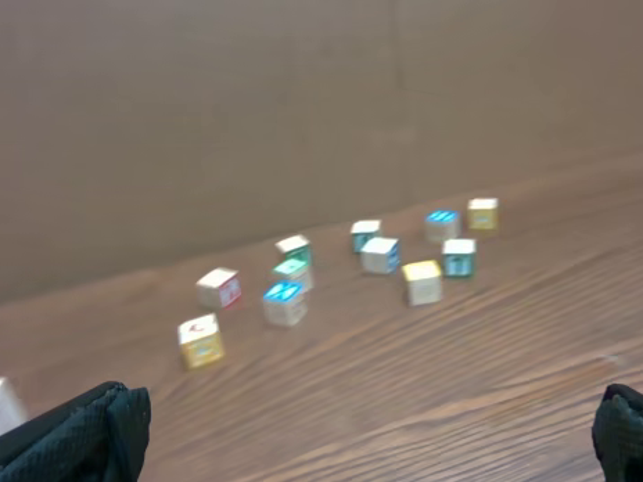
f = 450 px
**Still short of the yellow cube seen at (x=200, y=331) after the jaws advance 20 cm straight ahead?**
yes

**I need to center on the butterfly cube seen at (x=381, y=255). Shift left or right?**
right

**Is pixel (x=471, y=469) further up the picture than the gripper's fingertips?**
no

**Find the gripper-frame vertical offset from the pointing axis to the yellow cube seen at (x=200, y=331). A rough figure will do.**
down 17 cm

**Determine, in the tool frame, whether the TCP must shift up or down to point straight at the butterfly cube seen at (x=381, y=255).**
down

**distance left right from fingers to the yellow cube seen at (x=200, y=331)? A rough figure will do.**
left 14 cm

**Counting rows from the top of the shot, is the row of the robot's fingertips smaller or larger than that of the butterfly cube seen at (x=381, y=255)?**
larger

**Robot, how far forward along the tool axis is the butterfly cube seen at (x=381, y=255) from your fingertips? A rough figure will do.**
around 38 cm

